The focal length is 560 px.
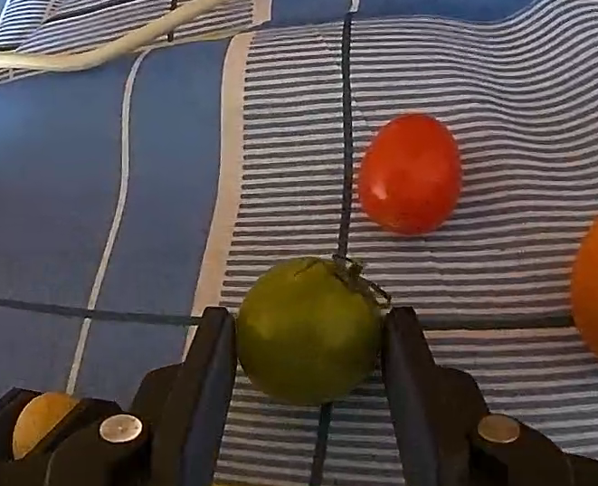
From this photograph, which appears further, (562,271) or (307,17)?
(307,17)

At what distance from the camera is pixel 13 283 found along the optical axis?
0.18m

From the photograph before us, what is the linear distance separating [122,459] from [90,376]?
3.32 inches

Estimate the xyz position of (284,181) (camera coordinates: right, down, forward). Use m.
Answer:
(-0.004, -0.018, 0.164)

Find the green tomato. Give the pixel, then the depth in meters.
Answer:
[308,328], 0.111 meters

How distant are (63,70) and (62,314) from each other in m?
0.10

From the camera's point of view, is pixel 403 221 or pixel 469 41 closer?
pixel 403 221

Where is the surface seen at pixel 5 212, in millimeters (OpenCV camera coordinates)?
(-113, -9, 194)

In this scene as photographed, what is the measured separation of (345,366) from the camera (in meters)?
0.12

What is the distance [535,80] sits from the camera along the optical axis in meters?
0.15

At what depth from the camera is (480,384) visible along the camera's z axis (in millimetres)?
120

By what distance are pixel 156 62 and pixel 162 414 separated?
14.1 centimetres

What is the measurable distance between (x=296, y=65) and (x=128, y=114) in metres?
0.06

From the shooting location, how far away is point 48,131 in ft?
0.64

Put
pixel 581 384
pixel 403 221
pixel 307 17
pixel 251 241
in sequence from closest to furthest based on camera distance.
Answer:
pixel 581 384 → pixel 403 221 → pixel 251 241 → pixel 307 17

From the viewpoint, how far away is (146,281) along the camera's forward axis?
6.41 inches

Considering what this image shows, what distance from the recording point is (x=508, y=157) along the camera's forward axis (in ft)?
0.47

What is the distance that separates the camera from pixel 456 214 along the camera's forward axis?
143 millimetres
